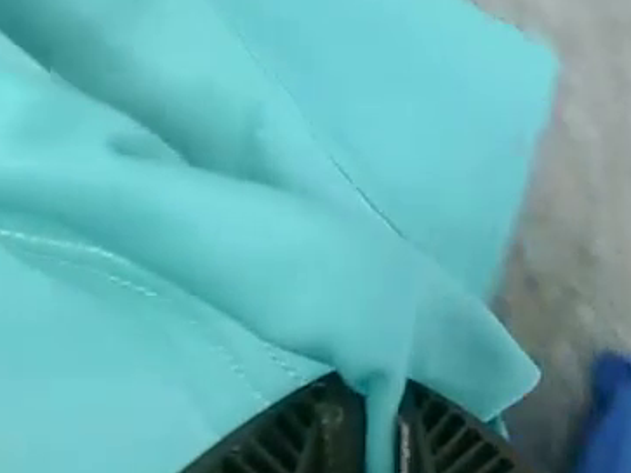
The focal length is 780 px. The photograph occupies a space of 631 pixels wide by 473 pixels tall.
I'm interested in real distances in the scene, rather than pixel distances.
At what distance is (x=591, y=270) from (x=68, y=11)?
0.18 meters

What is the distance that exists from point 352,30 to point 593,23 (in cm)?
10.9

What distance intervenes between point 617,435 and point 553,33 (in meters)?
0.14

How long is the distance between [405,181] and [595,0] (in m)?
0.12

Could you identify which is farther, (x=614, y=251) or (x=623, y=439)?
(x=614, y=251)

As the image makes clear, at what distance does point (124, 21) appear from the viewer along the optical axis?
0.697 ft

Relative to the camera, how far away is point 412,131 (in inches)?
9.11

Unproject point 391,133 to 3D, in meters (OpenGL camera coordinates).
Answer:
(0.022, 0.030, -0.229)

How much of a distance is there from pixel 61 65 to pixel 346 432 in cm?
13.1

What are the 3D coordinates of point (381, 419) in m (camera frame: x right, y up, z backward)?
(0.011, -0.032, -0.135)

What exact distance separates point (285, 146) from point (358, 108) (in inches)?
1.21

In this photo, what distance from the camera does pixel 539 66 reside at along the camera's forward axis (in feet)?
0.85

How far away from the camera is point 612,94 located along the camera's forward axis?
0.925 ft

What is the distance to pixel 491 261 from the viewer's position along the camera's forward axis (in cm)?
23.0

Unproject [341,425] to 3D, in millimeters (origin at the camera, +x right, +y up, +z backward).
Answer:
(4, -29, -121)

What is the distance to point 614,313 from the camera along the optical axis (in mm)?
262

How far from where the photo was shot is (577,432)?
248mm

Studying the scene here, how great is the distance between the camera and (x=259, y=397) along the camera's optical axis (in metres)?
0.15

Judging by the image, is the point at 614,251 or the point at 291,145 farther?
the point at 614,251

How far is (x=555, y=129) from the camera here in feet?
0.89
